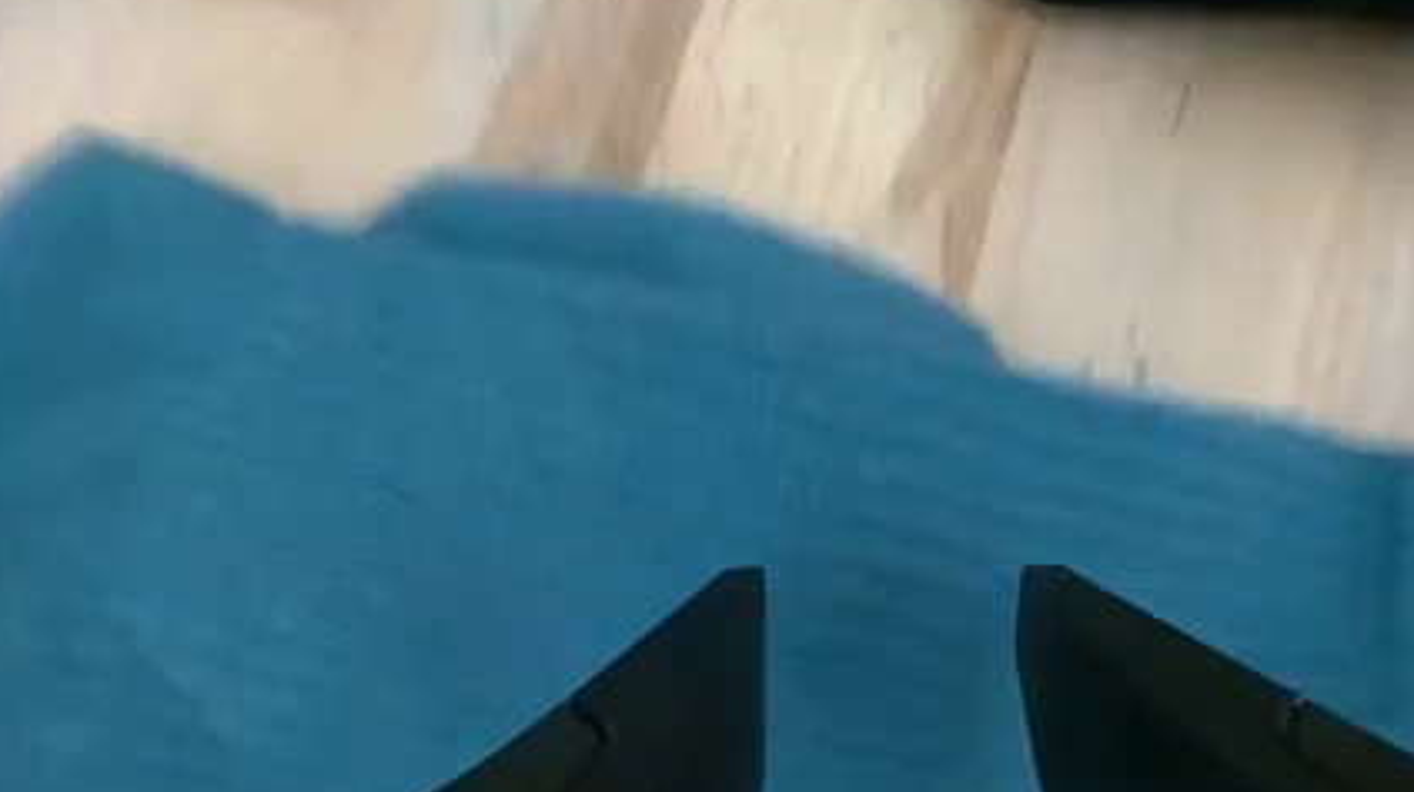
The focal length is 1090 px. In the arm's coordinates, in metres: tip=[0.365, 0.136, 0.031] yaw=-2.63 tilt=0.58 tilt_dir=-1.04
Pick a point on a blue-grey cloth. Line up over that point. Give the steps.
Blue-grey cloth: at (710, 452)
Going straight down, the gripper lands at: (872, 619)
Gap right in the image ≈ -0.020 m
Gap up in the image ≈ 0.019 m
Image right, in the arm's axes = (cos(yaw), sin(yaw)) = (cos(-2.63), sin(-2.63)) = (-0.872, -0.490)
Image up, in the arm's axes = (-sin(yaw), cos(yaw)) = (0.490, -0.872)
Move = gap right × image right + gap up × image up = -0.020 × (-0.872, -0.490) + 0.019 × (0.490, -0.872) = (0.027, -0.007) m
New position = tip + move = (0.365, 0.136) + (0.027, -0.007) = (0.392, 0.129) m
Length of the move = √(0.027² + (-0.007)²) = 0.028 m
Already lined up (within 0.02 m)? 0.028 ≥ 0.02, so no
